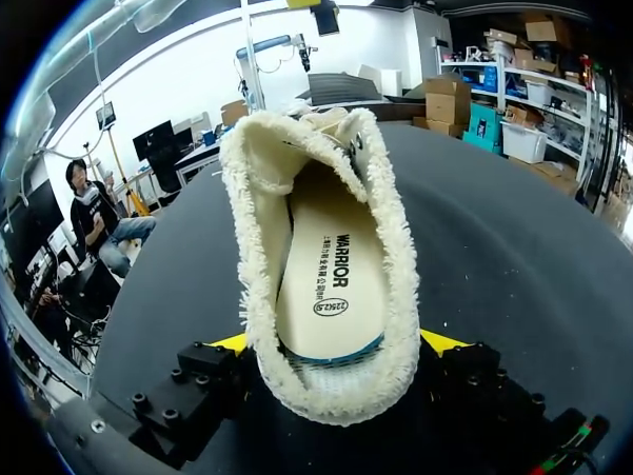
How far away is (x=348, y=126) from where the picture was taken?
0.118 m

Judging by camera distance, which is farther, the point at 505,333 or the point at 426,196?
the point at 426,196

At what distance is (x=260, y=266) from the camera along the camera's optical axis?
83 millimetres

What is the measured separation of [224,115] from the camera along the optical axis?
4.913 feet

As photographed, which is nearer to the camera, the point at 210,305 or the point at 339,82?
the point at 210,305

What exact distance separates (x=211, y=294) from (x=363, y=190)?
137mm

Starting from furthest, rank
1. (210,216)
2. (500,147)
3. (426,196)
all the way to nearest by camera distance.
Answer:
1. (500,147)
2. (210,216)
3. (426,196)

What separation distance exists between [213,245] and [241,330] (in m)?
0.116

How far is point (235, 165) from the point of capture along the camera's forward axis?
0.094m

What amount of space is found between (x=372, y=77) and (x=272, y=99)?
4.372 ft

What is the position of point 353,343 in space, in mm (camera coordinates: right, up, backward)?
(14, -42, -79)

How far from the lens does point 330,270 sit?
0.117 meters

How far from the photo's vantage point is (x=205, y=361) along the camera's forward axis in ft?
0.187

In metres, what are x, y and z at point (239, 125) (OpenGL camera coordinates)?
(-0.038, 0.055, -0.094)

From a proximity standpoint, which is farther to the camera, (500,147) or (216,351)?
(500,147)

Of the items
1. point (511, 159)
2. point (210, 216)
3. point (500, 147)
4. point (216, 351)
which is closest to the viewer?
point (216, 351)

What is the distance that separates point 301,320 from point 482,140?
171.7 cm

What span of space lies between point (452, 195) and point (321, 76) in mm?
2666

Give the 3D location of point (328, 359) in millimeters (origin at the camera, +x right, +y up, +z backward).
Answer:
(4, -46, -75)

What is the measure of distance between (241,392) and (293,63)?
10.201 ft

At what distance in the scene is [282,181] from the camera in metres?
0.138

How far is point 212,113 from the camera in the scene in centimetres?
249.1

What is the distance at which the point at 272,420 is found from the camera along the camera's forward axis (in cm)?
7.8
